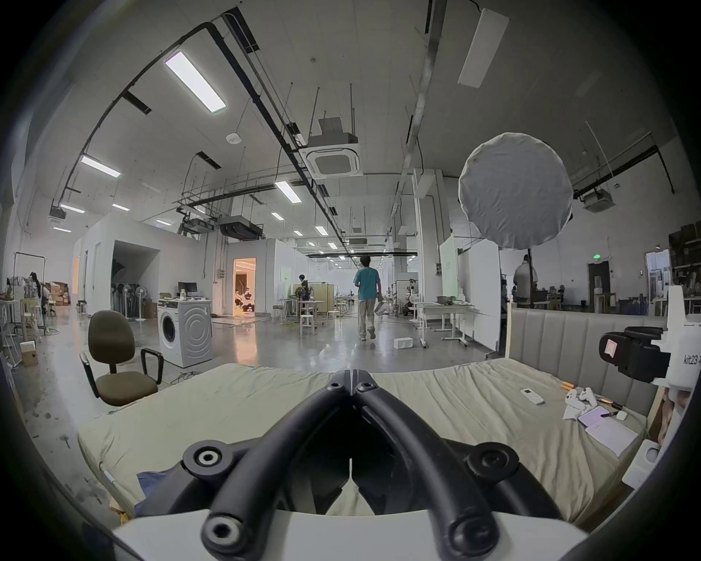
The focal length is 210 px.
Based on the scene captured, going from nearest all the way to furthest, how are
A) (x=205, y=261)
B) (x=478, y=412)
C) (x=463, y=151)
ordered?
(x=478, y=412)
(x=463, y=151)
(x=205, y=261)

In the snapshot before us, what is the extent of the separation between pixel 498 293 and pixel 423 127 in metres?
4.570

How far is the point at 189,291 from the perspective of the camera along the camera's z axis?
233.92 inches

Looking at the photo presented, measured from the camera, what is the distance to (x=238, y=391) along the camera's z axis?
2.725 ft

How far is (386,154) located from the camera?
559.9cm

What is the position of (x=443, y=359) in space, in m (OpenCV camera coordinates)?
(1.323, 1.118, 2.673)

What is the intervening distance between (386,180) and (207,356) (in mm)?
7401

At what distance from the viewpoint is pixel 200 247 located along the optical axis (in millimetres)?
6743

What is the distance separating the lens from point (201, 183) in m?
6.043

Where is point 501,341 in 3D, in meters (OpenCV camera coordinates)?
(2.187, 0.877, 2.433)

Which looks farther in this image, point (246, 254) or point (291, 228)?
point (291, 228)

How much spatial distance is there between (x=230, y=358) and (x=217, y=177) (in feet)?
21.832

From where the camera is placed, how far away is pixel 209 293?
6.556 m

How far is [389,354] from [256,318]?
519.5 centimetres

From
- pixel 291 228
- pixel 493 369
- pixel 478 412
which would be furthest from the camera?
pixel 291 228

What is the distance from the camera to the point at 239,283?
731.2 cm

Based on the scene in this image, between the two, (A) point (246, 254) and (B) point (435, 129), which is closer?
(B) point (435, 129)

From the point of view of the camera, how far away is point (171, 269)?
539.3 centimetres

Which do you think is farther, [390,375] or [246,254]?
[246,254]

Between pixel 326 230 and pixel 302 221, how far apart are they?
106.8 centimetres

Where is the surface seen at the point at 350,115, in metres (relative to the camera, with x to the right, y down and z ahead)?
(-0.015, -4.089, 4.075)

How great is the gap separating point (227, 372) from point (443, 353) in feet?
9.710

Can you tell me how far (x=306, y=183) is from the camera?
4623 millimetres
